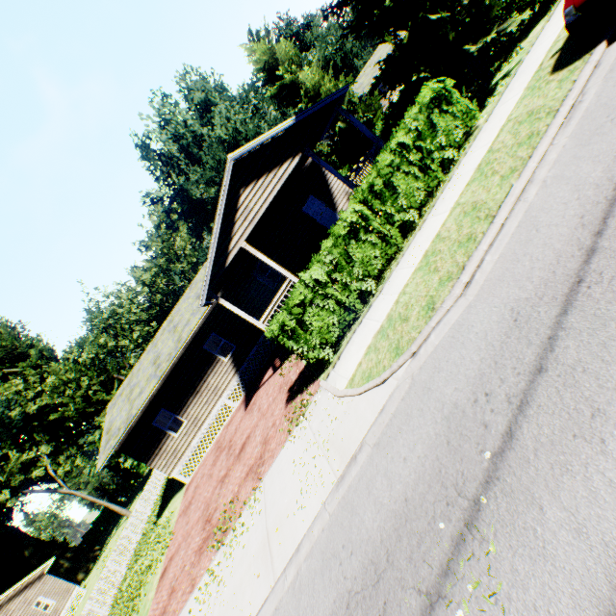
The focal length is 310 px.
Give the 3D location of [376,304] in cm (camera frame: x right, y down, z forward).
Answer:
(192, -9, 858)

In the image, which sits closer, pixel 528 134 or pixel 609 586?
pixel 609 586

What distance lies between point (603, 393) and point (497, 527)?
1651 mm

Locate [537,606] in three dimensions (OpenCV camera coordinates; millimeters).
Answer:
(1839, 2394, 2467)

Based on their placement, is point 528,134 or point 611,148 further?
point 528,134

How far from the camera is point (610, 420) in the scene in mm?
2746

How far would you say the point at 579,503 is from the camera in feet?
8.53

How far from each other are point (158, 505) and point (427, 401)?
25.3m

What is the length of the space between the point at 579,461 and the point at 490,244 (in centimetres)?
410

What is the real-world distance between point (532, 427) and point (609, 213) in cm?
300

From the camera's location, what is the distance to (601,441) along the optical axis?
272 centimetres

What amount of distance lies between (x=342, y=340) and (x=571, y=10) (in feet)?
30.2

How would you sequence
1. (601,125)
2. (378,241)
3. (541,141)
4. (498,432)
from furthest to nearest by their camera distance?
(378,241), (541,141), (601,125), (498,432)

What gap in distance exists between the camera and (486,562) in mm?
2938

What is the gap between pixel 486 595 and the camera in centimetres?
279

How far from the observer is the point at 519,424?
3.41m

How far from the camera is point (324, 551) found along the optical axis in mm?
4867

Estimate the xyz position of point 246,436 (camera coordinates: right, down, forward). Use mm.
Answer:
(-2518, 5293, 12688)

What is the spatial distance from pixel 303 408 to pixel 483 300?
5.92 metres

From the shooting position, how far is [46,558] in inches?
1592

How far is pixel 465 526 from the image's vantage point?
129 inches

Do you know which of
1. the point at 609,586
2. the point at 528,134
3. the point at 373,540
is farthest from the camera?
the point at 528,134
